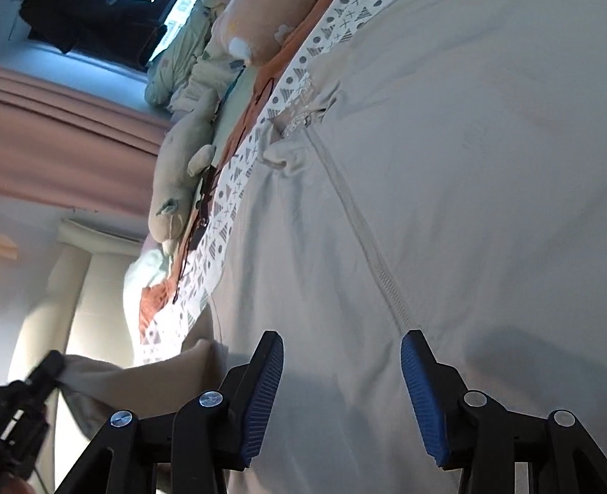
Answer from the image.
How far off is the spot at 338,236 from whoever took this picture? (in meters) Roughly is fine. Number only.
0.25
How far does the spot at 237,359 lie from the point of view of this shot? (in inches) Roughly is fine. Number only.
14
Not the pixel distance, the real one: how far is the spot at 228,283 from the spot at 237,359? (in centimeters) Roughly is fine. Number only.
14
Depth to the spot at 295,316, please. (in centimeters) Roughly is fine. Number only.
27
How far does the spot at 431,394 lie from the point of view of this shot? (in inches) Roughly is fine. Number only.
3
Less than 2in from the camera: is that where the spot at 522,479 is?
no
